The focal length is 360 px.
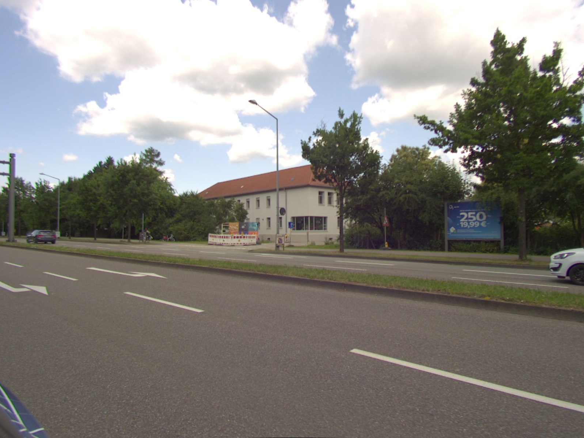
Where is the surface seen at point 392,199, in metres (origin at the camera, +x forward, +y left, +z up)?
(28.17, -7.85, 1.45)

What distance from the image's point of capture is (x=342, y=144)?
71.3 feet

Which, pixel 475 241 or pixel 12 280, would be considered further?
pixel 475 241

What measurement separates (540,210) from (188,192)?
44200 mm

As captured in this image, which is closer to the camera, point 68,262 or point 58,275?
point 58,275

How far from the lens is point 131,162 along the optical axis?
4231 centimetres

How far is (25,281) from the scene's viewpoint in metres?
9.95

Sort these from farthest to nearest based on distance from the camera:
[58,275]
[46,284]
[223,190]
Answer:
[223,190] → [58,275] → [46,284]

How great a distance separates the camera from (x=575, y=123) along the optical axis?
1581 centimetres

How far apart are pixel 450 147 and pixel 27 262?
19.1 meters

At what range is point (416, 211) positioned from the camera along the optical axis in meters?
27.3

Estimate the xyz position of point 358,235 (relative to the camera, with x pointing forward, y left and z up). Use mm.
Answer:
(35024, -6394, -1597)

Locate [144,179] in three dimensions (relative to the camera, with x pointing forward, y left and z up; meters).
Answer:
(42.76, 17.25, 4.49)

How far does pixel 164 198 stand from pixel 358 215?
122 ft

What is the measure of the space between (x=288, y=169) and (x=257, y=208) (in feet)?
32.5

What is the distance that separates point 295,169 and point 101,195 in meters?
32.5

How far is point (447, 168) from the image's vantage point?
26873mm

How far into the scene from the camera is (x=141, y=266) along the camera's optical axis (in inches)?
513

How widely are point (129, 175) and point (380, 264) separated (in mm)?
34080

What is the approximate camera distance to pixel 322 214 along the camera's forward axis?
182ft

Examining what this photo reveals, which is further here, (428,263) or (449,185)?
(449,185)

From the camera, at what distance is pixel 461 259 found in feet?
57.1

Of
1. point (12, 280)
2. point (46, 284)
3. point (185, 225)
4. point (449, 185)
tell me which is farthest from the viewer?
point (185, 225)
